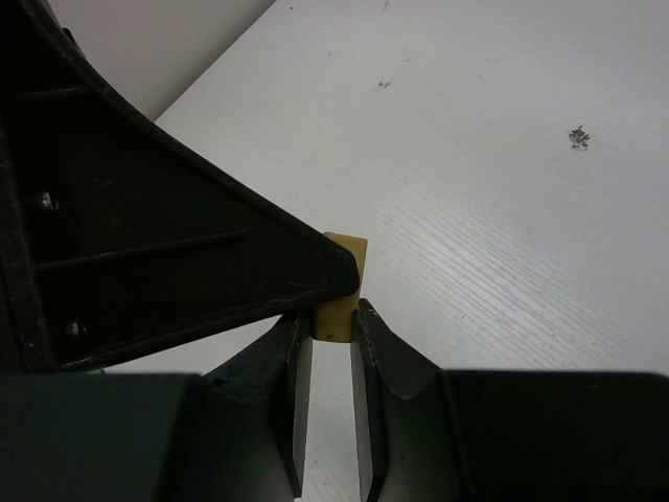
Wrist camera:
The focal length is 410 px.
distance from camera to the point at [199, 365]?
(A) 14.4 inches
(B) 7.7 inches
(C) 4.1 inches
A
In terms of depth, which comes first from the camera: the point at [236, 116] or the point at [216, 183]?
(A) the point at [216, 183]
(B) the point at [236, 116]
A
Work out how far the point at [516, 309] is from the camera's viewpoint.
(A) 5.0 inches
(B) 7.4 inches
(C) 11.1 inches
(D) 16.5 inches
C
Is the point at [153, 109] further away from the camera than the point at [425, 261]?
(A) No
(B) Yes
B
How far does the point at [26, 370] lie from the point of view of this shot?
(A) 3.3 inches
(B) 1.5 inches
A
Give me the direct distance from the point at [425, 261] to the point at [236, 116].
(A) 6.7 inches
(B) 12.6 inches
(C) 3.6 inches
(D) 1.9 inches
B
